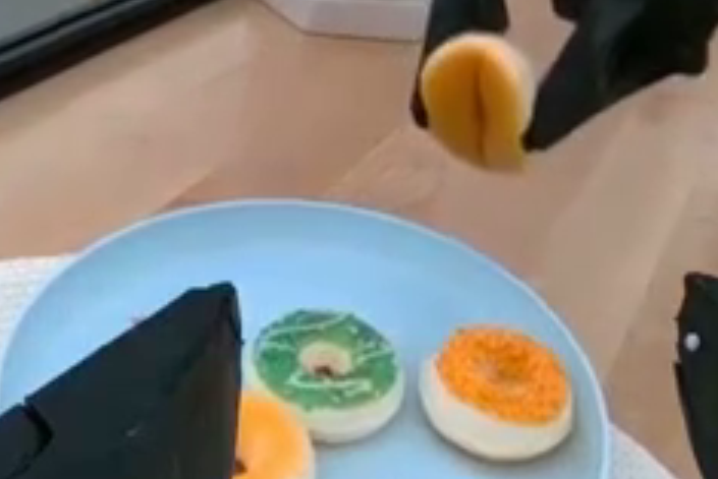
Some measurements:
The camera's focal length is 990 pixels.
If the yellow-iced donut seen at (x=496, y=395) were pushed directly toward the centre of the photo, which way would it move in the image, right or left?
left

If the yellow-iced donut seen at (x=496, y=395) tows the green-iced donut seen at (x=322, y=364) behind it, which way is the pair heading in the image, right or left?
right

